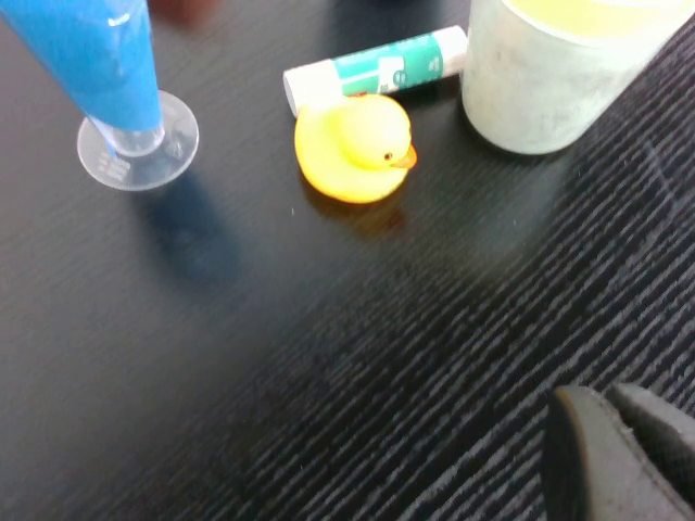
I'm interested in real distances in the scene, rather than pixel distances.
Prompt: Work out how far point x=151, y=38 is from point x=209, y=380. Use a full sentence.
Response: Point x=151, y=38 and point x=209, y=380 are 17cm apart.

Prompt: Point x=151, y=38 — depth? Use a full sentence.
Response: Relative to the camera, point x=151, y=38 sits at a depth of 32cm.

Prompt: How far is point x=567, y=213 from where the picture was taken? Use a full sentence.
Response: Looking through the camera, point x=567, y=213 is about 28cm away.

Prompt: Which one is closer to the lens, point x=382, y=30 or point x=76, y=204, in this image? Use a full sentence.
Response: Looking at point x=382, y=30 and point x=76, y=204, the camera sits closer to point x=76, y=204.

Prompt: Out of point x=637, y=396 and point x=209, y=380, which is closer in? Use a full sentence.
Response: Comparing point x=637, y=396 and point x=209, y=380, the smaller distance from the camera belongs to point x=637, y=396.

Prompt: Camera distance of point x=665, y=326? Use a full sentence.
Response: Looking through the camera, point x=665, y=326 is about 26cm away.

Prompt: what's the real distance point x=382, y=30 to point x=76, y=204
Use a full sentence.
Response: The distance of point x=382, y=30 from point x=76, y=204 is about 16cm.

